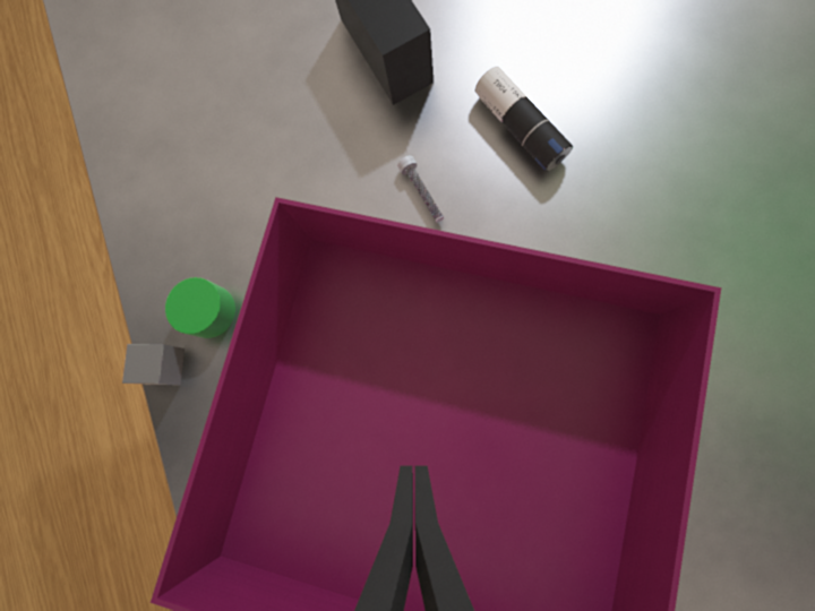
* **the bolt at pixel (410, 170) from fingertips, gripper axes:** left: 2mm / up: 106mm / forward: 176mm
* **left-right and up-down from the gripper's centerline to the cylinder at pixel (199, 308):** left: 126mm / up: 25mm
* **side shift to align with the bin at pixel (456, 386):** right: 25mm
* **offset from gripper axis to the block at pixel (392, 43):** left: 12mm / up: 175mm
